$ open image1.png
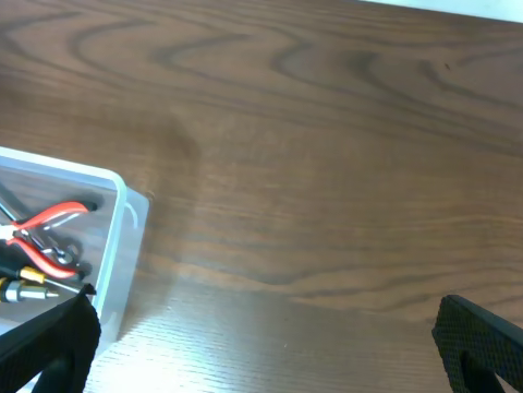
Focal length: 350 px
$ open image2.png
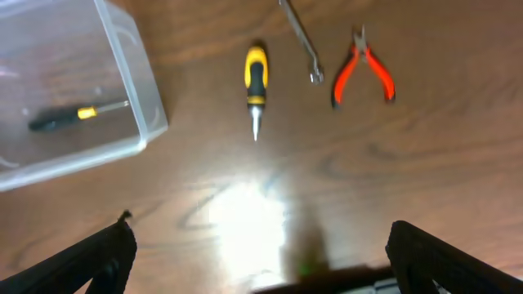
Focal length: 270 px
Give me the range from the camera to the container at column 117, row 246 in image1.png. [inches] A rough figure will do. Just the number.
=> 12
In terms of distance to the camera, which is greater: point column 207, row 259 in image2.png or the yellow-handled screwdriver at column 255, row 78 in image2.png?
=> point column 207, row 259 in image2.png
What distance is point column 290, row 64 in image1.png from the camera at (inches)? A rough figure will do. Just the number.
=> 16
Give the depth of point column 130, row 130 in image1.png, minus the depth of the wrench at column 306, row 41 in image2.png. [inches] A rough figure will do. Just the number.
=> 2
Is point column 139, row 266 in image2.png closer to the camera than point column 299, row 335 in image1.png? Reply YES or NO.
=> NO.
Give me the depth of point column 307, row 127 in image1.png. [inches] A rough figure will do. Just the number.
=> 16
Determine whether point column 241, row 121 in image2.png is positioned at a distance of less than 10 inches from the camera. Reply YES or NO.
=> NO.
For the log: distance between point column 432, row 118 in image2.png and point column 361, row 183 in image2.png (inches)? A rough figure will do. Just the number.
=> 5
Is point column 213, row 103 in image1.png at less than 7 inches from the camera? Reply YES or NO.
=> NO.
